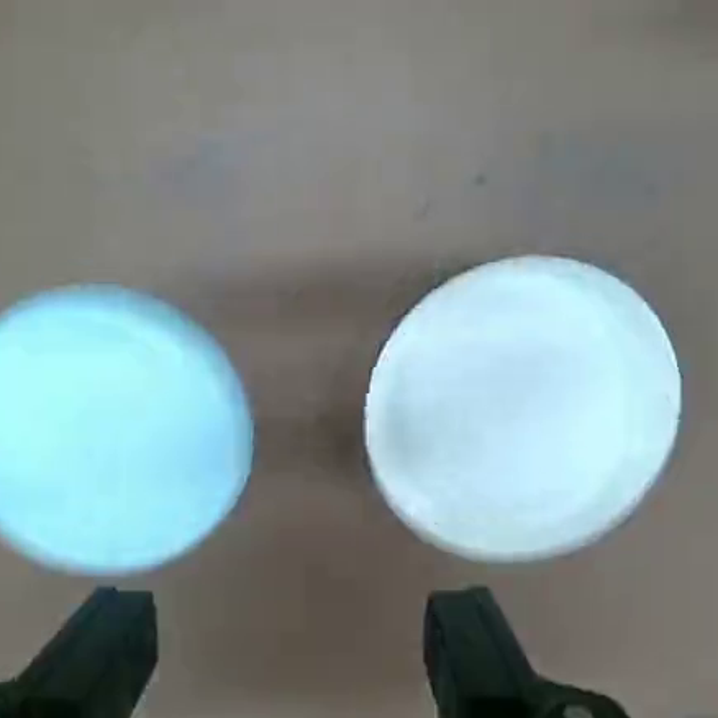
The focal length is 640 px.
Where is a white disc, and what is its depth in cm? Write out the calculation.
Location: (523, 394)
Endpoints: (366, 408), (679, 408)
Size in the image = 679 − 366 = 313 px
Actual size ≈ 18.3 cm
Distance from the camera = focal length × actual size ÷ size in the image = 640 × 18.3 ÷ 313 = 37.4 cm
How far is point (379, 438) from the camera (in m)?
0.379
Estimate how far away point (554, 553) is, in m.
0.427
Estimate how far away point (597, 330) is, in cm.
35.8
